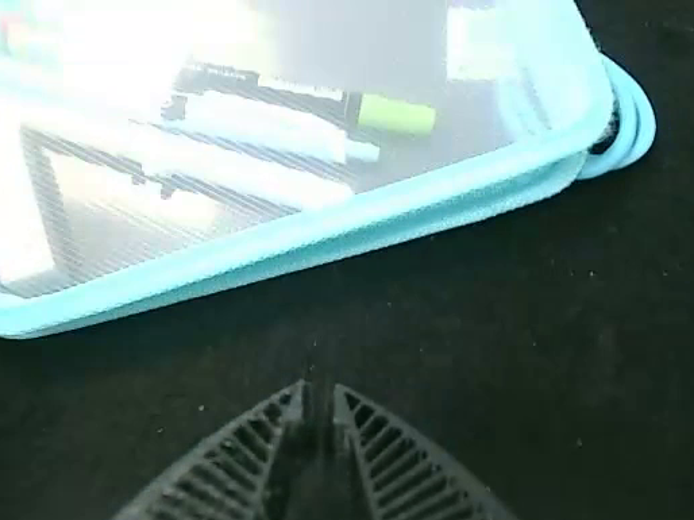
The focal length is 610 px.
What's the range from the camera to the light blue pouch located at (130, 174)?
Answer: 21.3 cm
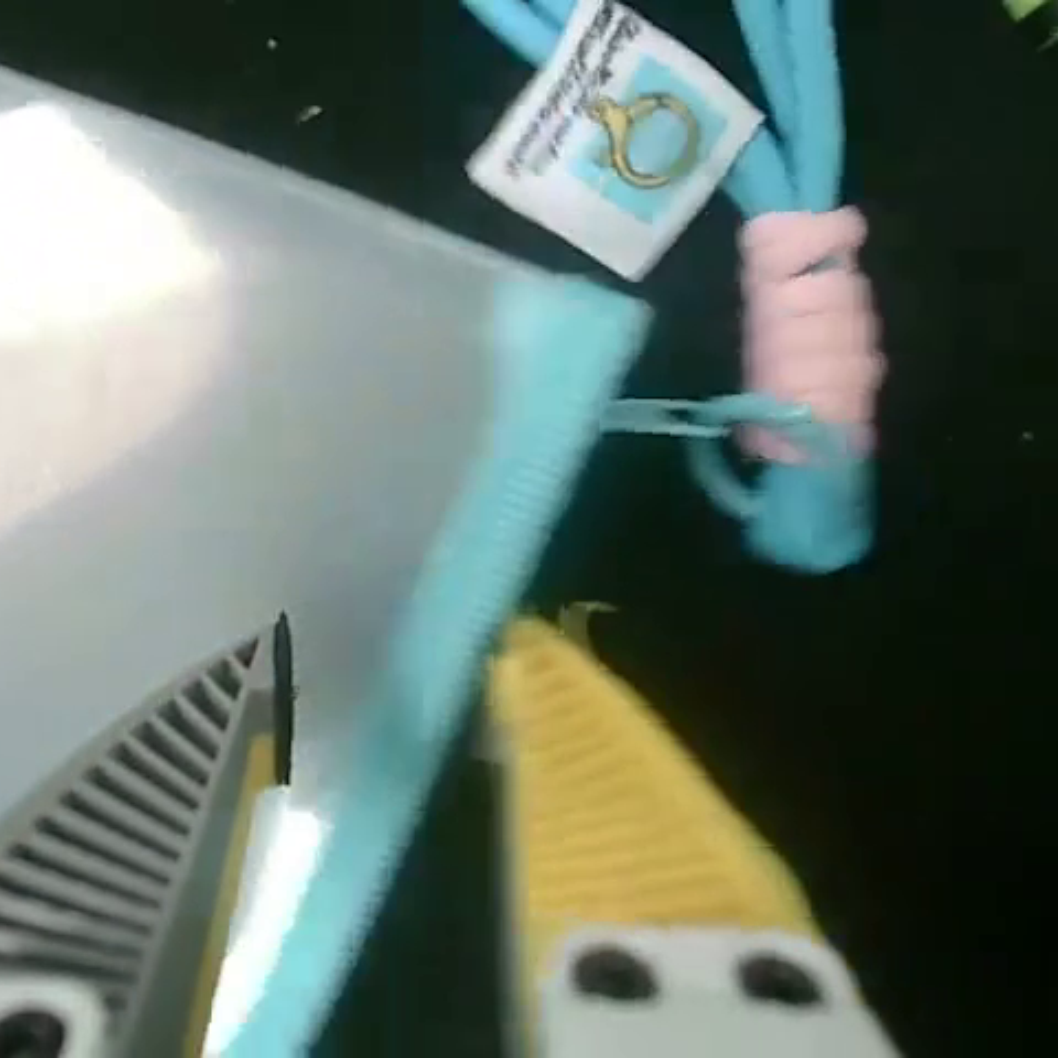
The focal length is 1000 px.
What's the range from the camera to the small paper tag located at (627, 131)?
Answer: 15.5 cm
